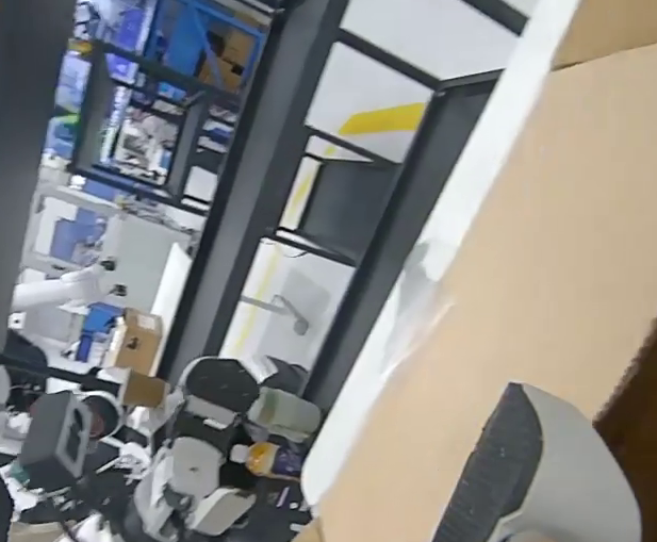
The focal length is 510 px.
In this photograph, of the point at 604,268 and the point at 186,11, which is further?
the point at 186,11

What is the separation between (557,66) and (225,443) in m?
0.305

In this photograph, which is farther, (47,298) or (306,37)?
(47,298)

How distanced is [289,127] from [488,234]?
46.0 cm

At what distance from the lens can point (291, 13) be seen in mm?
842

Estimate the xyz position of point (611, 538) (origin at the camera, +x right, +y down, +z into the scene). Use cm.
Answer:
(4.2, 4.0, 7.6)

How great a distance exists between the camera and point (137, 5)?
2.882 meters

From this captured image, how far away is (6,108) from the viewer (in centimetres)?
56.8

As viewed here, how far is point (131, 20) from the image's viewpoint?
2.892 meters

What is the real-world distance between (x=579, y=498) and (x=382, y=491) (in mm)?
157

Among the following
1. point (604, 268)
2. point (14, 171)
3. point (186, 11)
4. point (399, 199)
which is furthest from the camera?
point (186, 11)

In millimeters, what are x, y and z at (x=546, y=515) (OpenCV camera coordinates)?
(32, 37, 76)

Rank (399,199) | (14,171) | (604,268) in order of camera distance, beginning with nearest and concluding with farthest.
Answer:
1. (604,268)
2. (14,171)
3. (399,199)

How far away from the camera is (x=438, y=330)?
22.8 cm

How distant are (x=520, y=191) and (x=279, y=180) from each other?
46.3 cm

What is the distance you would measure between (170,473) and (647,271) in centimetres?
30.0

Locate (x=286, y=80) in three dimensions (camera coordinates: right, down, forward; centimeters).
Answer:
(-5.8, -23.7, 70.6)

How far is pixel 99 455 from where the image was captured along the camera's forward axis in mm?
357

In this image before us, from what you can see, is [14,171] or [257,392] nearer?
[257,392]

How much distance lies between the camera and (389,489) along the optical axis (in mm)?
218

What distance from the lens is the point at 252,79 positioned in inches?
34.10

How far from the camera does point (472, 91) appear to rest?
98.7 centimetres

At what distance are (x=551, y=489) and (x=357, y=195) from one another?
1.726 m
